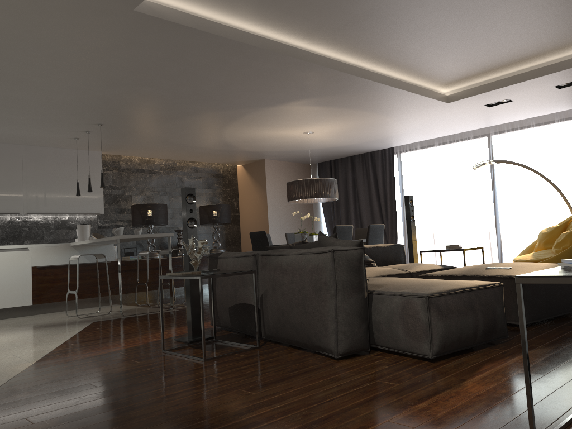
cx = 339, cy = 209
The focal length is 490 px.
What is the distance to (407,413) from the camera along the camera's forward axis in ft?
6.58

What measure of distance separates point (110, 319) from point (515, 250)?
6.32 meters

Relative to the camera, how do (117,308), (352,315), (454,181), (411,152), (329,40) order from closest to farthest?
(352,315), (329,40), (117,308), (454,181), (411,152)

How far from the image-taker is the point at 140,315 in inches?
239

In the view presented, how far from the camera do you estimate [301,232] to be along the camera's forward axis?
740cm

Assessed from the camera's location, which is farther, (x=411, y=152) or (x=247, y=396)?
(x=411, y=152)

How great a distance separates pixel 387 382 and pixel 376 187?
7.71 meters

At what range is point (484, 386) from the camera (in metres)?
2.28

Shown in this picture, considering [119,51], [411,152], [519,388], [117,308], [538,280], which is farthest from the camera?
[411,152]

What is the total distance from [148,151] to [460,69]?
5.37m

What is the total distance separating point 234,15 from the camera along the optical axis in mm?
4144

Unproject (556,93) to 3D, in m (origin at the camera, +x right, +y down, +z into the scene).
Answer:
(2.85, -1.54, 6.48)

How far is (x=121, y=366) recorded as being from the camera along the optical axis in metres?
3.26

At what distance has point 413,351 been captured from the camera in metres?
2.89

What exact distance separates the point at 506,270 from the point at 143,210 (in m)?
6.46

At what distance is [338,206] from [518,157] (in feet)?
12.8

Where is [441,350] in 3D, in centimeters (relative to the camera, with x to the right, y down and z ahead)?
(58, 81, 281)

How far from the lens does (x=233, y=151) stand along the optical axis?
347 inches

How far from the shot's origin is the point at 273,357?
3215 millimetres

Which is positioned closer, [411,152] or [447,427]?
[447,427]

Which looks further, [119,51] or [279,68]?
[279,68]

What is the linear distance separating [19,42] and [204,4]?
153cm

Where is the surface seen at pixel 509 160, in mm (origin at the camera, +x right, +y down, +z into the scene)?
(2934, -860, 8523)
